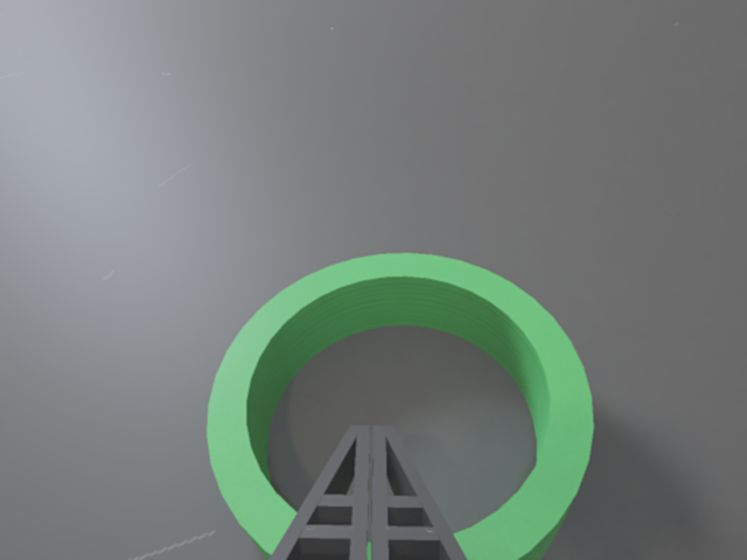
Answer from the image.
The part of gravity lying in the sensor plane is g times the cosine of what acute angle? approx. 47 degrees
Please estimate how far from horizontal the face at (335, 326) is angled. approx. 90 degrees
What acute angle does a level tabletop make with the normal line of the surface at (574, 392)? approx. 90 degrees
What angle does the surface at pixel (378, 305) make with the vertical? approx. 0 degrees
